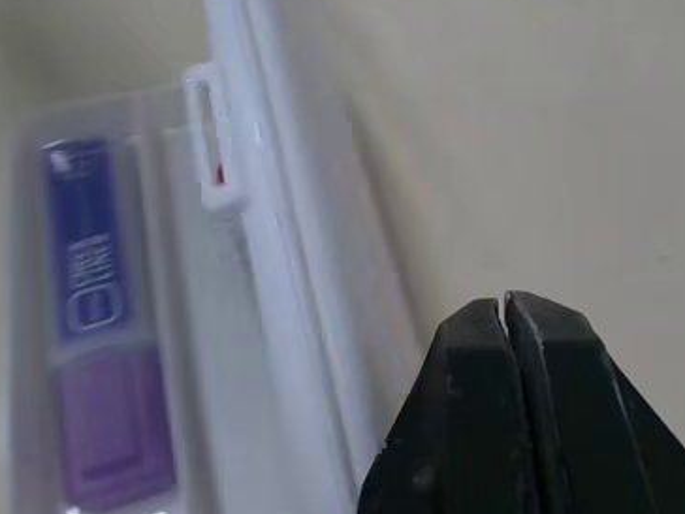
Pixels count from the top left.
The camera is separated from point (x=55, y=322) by 8 inches.
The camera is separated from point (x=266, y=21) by 5 inches.
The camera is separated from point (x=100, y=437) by 7 inches.
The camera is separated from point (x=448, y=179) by 9 inches.
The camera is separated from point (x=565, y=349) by 3 inches.
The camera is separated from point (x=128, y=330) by 8 inches.
